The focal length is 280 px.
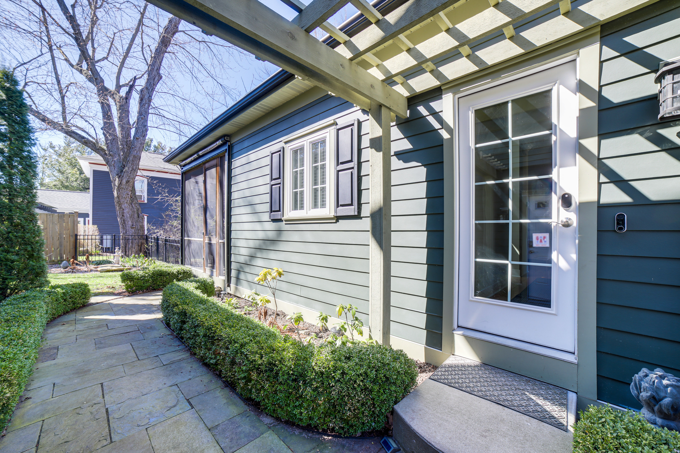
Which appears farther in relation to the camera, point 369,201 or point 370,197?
point 369,201

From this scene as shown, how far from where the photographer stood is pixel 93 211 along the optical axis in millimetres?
13406

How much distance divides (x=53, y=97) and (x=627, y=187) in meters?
11.1

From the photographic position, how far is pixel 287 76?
137 inches

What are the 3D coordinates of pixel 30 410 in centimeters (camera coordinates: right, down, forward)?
(-232, 138, 207)

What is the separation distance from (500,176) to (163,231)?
48.5 feet

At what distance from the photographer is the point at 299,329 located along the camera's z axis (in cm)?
363

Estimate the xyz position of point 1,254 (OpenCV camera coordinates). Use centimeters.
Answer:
(-460, 37, 375)

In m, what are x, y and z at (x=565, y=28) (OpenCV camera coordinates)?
(1.51, -1.33, 1.85)

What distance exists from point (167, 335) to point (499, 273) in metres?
3.94

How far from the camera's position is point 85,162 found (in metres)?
12.5

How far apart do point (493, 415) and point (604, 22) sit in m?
2.55

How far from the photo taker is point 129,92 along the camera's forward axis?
8.59 metres

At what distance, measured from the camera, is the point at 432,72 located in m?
2.45

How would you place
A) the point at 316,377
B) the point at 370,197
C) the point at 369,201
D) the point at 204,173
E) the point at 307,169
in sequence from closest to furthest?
the point at 316,377
the point at 370,197
the point at 369,201
the point at 307,169
the point at 204,173

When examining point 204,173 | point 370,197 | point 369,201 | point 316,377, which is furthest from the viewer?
point 204,173

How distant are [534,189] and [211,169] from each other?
650cm

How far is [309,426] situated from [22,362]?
236cm

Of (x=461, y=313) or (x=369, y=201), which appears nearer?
(x=461, y=313)

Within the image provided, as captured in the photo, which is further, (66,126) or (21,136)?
(66,126)

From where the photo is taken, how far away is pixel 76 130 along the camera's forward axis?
8.11m

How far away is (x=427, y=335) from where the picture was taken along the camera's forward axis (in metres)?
2.58

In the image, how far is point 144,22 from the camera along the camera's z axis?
23.5ft
